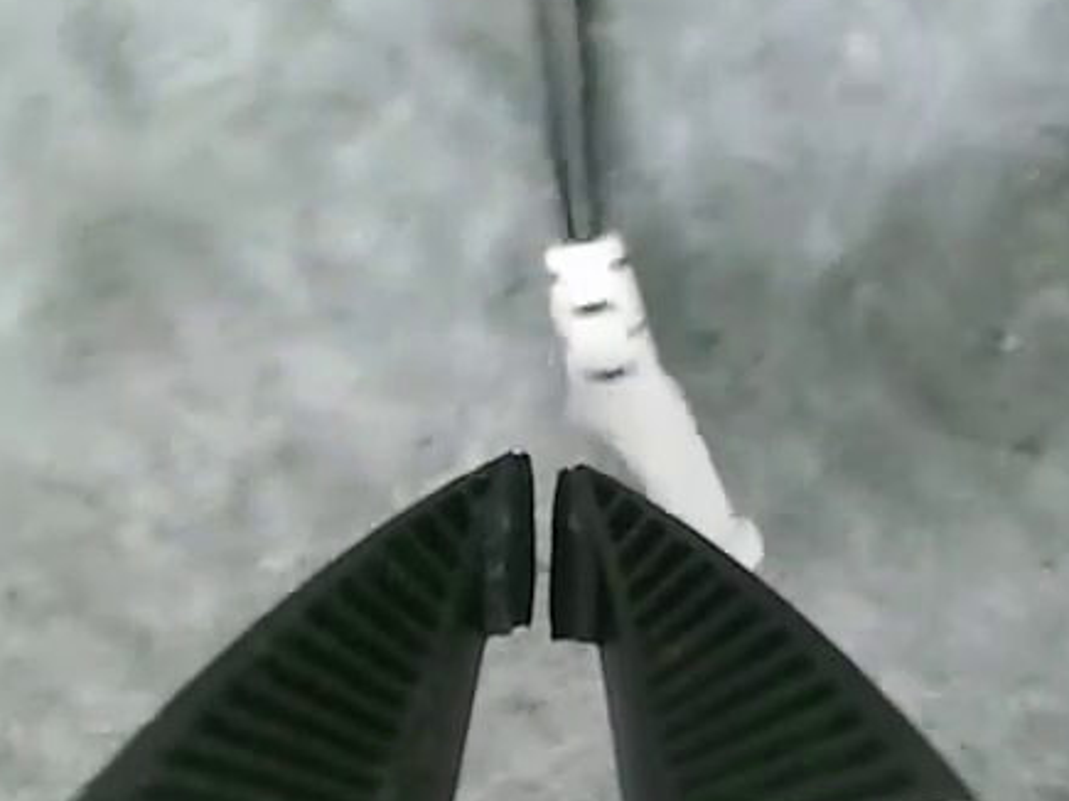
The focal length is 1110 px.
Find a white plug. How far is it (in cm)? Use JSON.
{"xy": [625, 401], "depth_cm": 13.0}
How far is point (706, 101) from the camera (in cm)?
11.9
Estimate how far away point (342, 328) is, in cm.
13.0
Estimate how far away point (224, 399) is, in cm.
13.3
